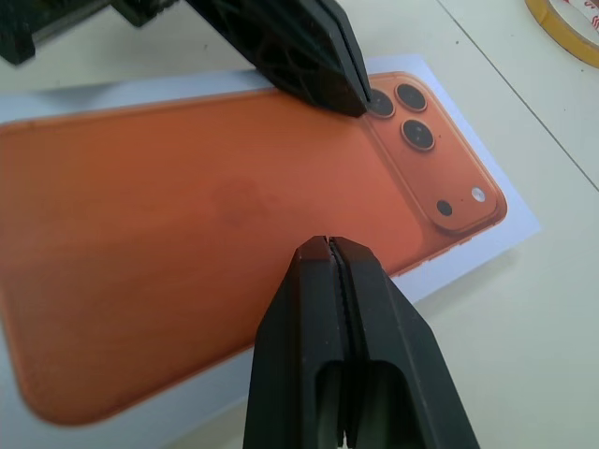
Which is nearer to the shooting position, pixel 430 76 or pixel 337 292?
pixel 337 292

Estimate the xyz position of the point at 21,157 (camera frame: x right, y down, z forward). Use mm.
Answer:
(-70, -17, 94)

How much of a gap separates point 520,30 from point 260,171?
0.950ft

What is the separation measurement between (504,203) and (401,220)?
52mm

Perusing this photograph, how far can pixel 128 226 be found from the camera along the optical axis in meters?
0.093

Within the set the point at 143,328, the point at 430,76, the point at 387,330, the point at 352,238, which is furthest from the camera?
the point at 430,76

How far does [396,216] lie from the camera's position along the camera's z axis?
0.123 meters

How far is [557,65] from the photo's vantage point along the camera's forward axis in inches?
11.07

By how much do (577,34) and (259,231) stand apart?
341mm

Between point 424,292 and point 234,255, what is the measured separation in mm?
62

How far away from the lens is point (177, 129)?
111 mm

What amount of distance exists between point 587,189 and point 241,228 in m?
0.228

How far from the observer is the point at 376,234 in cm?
11.7

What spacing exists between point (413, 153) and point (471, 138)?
0.119ft

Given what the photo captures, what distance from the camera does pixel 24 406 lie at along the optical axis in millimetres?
72

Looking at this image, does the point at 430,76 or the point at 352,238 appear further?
the point at 430,76

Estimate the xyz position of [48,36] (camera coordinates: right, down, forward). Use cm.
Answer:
(-6.4, -4.9, 9.6)

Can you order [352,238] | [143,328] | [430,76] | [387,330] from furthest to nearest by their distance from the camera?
1. [430,76]
2. [352,238]
3. [143,328]
4. [387,330]

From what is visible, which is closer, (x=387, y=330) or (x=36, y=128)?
(x=387, y=330)

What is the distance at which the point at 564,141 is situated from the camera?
0.236m

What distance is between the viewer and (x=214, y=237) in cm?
9.9

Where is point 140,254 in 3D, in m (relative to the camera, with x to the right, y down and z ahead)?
(-0.038, 0.008, 0.091)

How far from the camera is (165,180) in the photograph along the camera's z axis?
0.102 m
